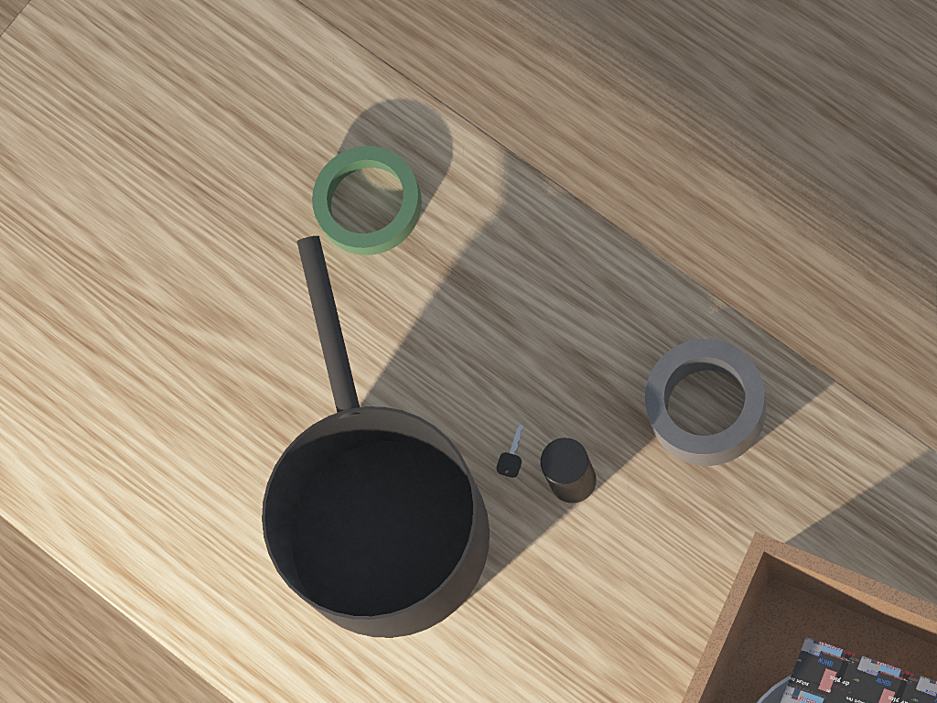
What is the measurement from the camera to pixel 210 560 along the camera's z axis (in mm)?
2783

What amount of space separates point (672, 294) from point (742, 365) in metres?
0.120

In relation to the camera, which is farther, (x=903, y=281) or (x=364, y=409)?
(x=903, y=281)

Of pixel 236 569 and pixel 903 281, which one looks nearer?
pixel 236 569

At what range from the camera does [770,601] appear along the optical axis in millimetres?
2695

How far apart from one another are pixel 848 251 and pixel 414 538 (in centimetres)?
105.7

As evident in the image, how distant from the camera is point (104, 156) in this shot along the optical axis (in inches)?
114.58

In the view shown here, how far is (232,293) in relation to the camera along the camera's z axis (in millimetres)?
2853

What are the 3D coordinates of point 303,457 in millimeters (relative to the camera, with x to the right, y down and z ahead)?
(-155, 99, 2724)

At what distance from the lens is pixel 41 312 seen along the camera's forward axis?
2.875m

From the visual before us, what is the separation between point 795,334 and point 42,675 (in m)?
1.032

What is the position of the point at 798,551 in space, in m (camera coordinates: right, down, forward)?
(0.295, 0.179, 2.586)

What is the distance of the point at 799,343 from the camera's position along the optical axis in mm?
3600

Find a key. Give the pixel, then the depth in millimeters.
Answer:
(511,458), 2766 millimeters

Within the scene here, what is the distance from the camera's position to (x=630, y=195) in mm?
3682

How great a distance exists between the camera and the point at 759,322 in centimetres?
361.4

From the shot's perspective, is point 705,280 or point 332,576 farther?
point 705,280

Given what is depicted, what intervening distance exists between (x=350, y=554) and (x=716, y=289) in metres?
1.006
